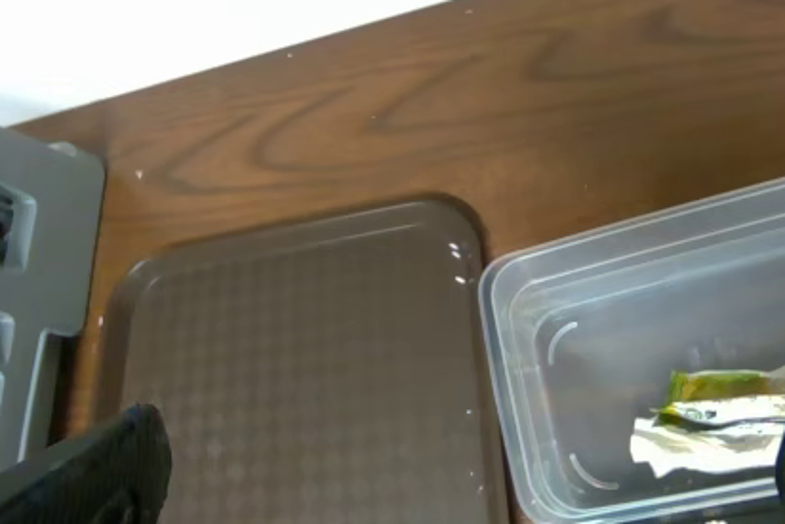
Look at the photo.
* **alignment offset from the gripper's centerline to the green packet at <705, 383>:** 13.1 centimeters right, then 14.4 centimeters down
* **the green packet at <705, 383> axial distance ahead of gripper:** 20.4 centimeters
